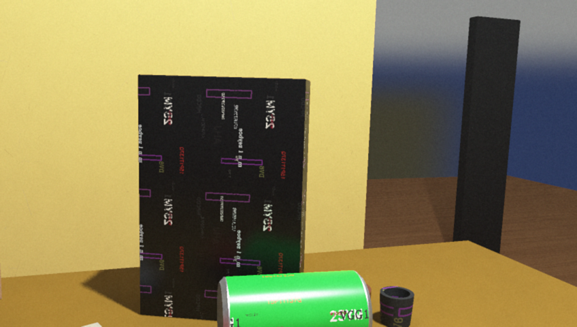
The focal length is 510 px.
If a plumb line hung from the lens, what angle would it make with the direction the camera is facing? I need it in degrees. 82
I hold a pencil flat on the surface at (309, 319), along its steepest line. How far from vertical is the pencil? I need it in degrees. 16
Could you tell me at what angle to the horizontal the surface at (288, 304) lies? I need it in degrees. 52
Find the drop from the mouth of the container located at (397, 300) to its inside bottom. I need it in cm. 3
